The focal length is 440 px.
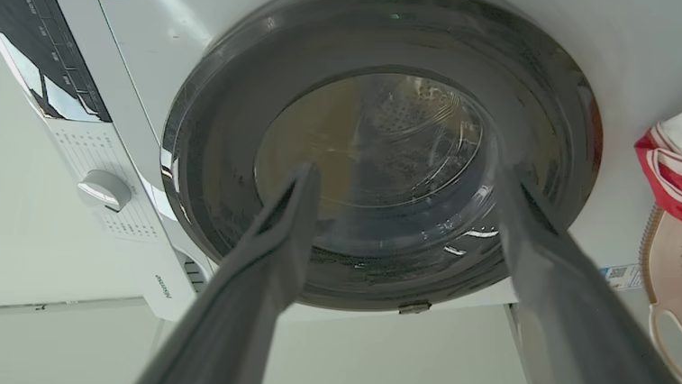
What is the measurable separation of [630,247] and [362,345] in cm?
99.6

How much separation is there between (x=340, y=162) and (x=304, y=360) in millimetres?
1050

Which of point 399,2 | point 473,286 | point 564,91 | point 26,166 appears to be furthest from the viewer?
point 26,166

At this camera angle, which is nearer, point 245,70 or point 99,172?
point 245,70

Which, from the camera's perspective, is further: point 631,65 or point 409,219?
point 409,219

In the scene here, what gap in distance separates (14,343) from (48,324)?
0.346ft

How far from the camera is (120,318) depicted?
1665 millimetres

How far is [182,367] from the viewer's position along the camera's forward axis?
67 millimetres

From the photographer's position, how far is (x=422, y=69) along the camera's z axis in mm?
414

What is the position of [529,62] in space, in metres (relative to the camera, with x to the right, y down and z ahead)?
(0.174, -0.120, 0.387)

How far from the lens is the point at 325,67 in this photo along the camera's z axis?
41.0 cm

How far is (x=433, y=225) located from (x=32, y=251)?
141.4cm

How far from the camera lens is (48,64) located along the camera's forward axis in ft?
1.512

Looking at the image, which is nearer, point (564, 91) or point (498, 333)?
point (564, 91)

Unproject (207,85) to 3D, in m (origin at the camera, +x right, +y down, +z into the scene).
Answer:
(-0.118, -0.095, 0.405)

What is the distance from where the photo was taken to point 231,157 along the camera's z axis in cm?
48.7

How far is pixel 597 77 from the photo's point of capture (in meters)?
0.440

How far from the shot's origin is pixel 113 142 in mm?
518

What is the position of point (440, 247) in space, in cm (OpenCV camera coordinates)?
(14.0, 7.9, 62.9)

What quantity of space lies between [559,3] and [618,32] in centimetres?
7.8

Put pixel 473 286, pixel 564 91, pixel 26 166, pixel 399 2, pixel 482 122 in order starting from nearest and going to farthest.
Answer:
pixel 399 2
pixel 564 91
pixel 482 122
pixel 473 286
pixel 26 166

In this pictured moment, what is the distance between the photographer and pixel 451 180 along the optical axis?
0.608 m

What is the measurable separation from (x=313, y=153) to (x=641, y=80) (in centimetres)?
38.4
